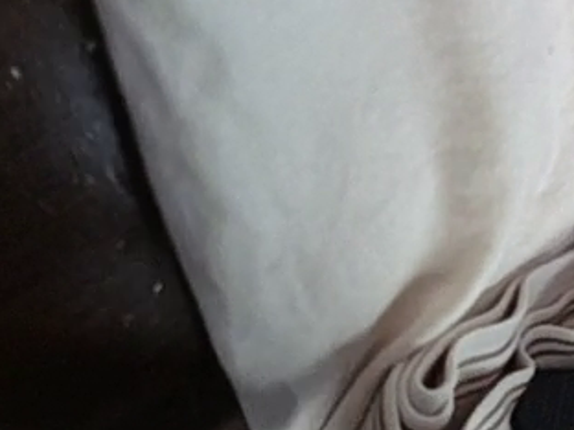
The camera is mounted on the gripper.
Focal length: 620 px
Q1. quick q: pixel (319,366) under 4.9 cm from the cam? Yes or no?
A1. No.

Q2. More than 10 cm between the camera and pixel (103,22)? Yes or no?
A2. No.

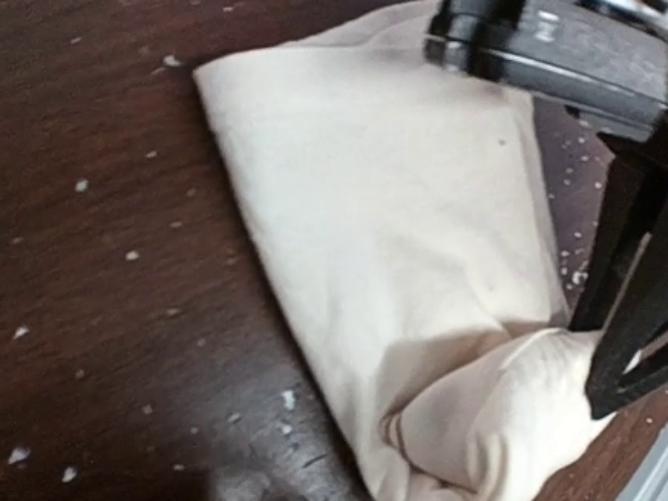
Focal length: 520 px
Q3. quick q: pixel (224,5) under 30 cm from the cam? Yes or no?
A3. Yes.

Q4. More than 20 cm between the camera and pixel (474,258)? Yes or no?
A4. No.

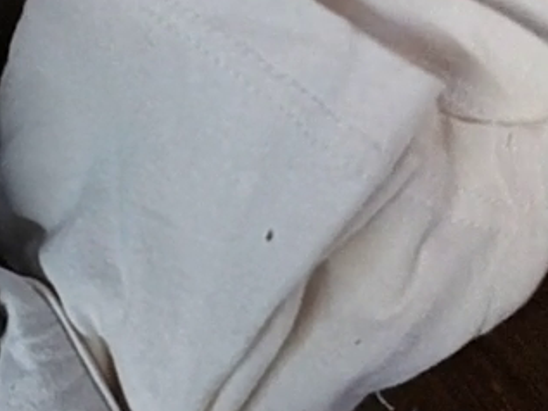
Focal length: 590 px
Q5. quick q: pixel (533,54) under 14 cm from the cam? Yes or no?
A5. Yes.

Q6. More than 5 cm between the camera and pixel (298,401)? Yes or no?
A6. Yes.

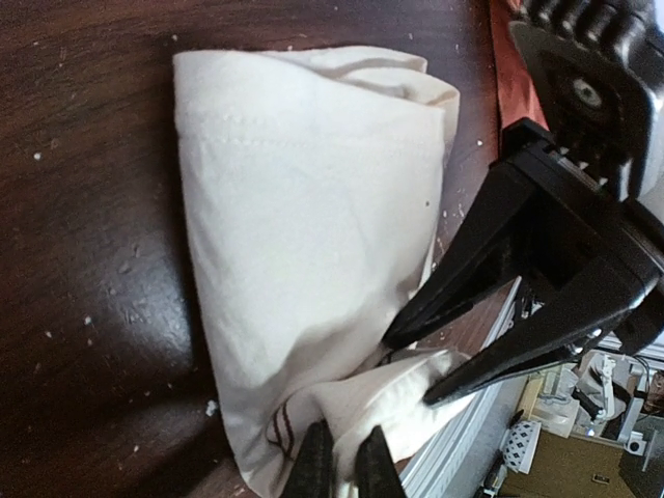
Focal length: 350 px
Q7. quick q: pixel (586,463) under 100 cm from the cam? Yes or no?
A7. No.

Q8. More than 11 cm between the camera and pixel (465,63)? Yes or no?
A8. Yes.

